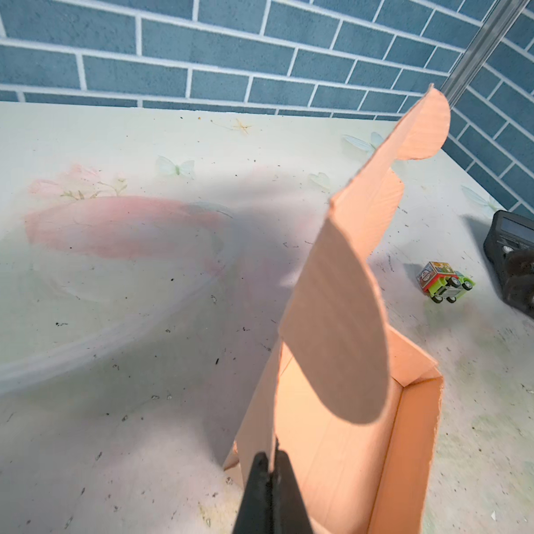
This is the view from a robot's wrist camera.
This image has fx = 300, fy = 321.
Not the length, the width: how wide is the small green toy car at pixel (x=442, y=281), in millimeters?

54 mm

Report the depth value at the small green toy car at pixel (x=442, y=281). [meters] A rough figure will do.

0.34 m

